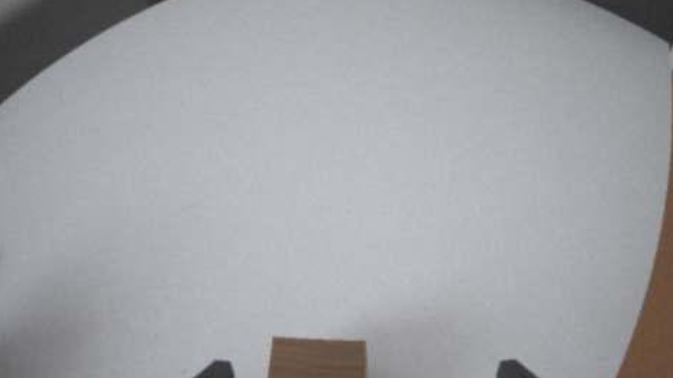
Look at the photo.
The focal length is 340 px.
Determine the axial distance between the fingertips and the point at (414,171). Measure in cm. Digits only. 15.1
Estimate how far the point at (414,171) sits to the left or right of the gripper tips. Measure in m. right by 0.032
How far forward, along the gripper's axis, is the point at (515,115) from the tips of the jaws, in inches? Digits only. 8.1
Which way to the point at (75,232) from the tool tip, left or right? left
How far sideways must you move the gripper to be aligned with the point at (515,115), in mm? right by 126
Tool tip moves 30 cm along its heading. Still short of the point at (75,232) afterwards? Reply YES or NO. NO
